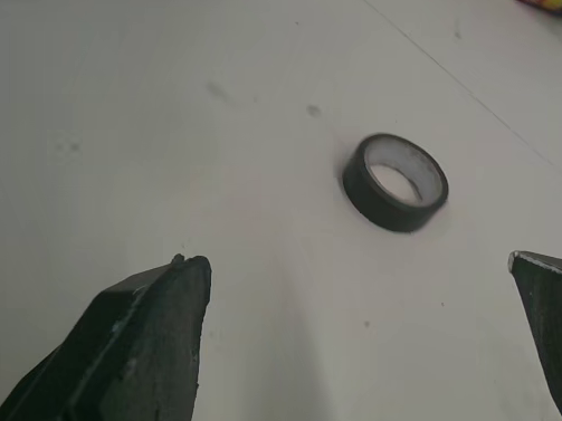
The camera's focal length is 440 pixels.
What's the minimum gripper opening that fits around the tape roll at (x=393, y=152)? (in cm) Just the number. 4.6
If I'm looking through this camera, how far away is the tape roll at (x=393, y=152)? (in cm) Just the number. 21.3
